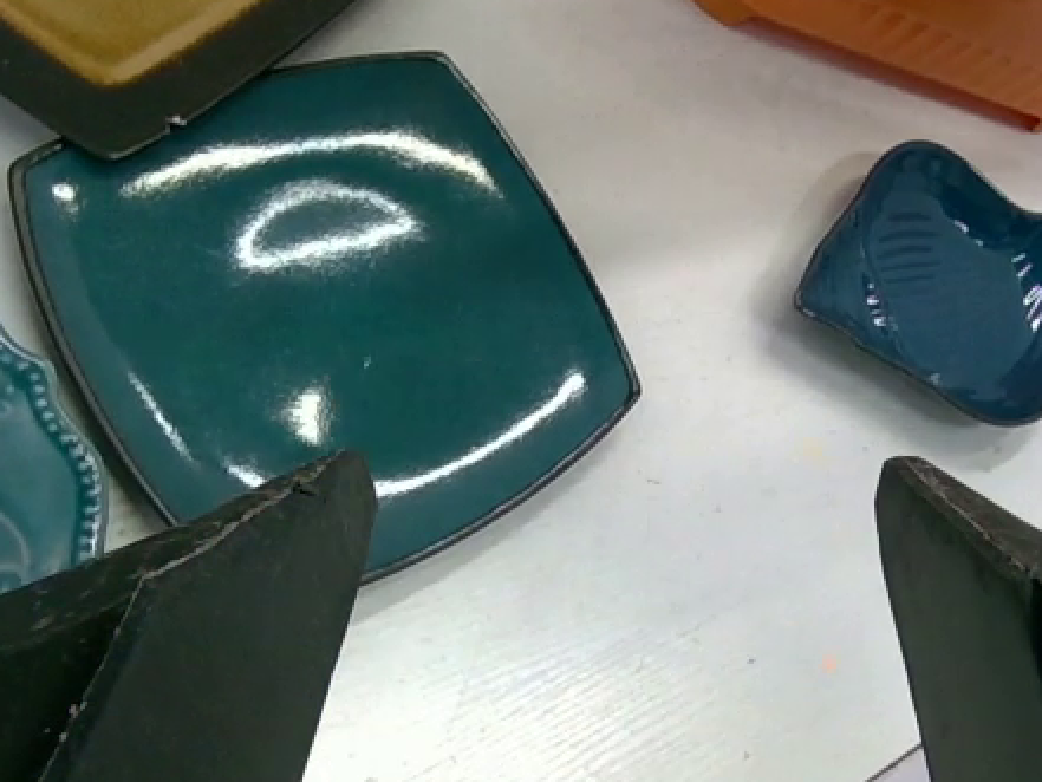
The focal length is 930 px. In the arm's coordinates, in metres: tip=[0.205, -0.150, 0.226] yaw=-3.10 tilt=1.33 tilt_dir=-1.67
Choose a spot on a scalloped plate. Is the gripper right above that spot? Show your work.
Scalloped plate: pixel (5, 473)
Where the gripper would land: (331, 624)
Gap right in the picture ≈ -0.102 m
Gap up in the picture ≈ 0.033 m
Picture right, in the arm's axes = (cos(yaw), sin(yaw)) = (cos(-3.10), sin(-3.10)) = (-0.999, -0.042)
Picture up, in the arm's axes = (-sin(yaw), cos(yaw)) = (0.042, -0.999)
Move = gap right * picture right + gap up * picture up = -0.102 * (-0.999, -0.042) + 0.033 * (0.042, -0.999) = (0.103, -0.029) m
Goal = tip + move = (0.205, -0.150) + (0.103, -0.029) = (0.308, -0.179) m
Distance to move = sqrt(0.103^2 + (-0.029)^2) = 0.107 m
Lined up (within 0.02 m)? 0.107 >= 0.02, so no
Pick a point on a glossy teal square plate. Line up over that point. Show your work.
Glossy teal square plate: pixel (327, 268)
Where the gripper would land: (331, 624)
Gap right in the picture ≈ -0.023 m
Gap up in the picture ≈ 0.121 m
Picture right, in the arm's axes = (cos(yaw), sin(yaw)) = (cos(-3.10), sin(-3.10)) = (-0.999, -0.042)
Picture up, in the arm's axes = (-sin(yaw), cos(yaw)) = (0.042, -0.999)
Move = gap right * picture right + gap up * picture up = -0.023 * (-0.999, -0.042) + 0.121 * (0.042, -0.999) = (0.028, -0.120) m
Goal = tip + move = (0.205, -0.150) + (0.028, -0.120) = (0.233, -0.270) m
Distance to move = sqrt(0.028^2 + (-0.120)^2) = 0.123 m
Lined up before moving (within 0.02 m)? 0.123 >= 0.02, so no
